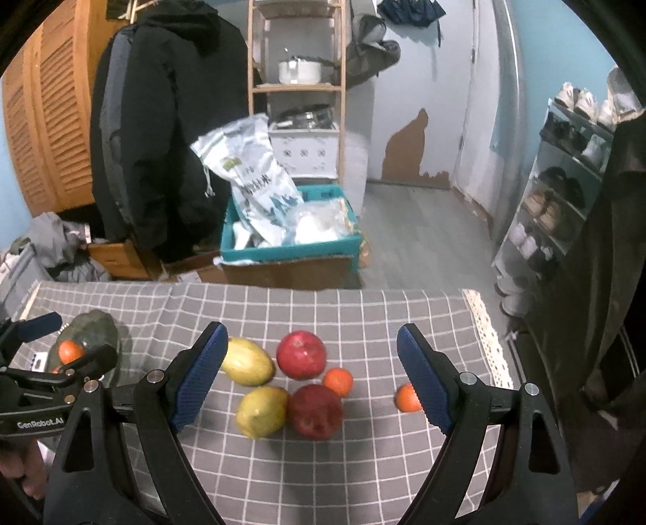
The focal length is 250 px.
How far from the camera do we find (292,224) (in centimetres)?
62.8

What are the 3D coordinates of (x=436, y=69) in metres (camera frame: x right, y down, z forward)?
(0.784, -1.212, 1.073)

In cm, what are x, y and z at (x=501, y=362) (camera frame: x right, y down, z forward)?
(31.4, 16.8, 30.0)

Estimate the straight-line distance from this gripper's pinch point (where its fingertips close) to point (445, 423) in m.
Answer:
0.084

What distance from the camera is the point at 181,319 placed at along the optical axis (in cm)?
38.4

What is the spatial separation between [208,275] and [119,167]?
461mm

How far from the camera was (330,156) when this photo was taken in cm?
74.1

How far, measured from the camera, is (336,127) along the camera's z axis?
0.715m

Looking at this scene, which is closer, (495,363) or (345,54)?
(495,363)

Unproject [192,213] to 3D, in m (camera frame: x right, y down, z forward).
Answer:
(-0.367, -0.147, 0.690)

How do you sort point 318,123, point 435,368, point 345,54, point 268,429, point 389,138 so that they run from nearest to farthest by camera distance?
1. point 435,368
2. point 268,429
3. point 345,54
4. point 318,123
5. point 389,138

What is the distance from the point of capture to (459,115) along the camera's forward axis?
127.3 centimetres

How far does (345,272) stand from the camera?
0.666m

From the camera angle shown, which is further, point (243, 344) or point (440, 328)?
point (440, 328)

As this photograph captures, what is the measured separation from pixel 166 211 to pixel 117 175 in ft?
0.639

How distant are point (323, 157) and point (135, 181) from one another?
560 millimetres

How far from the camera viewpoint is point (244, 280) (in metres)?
0.632

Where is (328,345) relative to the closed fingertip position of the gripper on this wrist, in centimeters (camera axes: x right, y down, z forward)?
(2.5, 9.8, 25.3)

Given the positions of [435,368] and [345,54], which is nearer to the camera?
[435,368]

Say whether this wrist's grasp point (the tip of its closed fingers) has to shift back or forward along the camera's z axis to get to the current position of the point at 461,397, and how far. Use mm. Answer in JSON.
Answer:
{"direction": "back", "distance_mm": 67}

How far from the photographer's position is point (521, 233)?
2.626 feet

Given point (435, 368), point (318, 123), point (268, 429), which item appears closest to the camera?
point (435, 368)

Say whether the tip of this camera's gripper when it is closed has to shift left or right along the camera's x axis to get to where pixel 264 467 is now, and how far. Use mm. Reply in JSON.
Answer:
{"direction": "left", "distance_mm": 63}

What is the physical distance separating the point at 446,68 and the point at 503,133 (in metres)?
0.550

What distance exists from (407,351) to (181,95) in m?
0.711

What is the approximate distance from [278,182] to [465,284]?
35.01 inches

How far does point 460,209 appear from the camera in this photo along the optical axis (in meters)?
1.446
